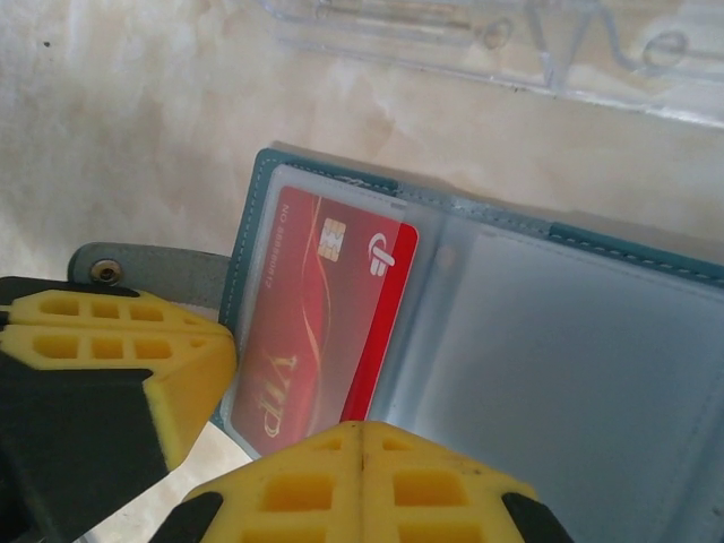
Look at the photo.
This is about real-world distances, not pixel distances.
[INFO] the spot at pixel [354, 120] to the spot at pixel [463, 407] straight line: 88 mm.
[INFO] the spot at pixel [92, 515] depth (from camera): 121 mm.
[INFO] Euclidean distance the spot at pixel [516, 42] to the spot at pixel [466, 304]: 65 mm.
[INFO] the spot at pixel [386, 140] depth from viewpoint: 129 mm.
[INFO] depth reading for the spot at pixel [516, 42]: 107 mm.
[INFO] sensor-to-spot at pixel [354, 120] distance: 135 mm.
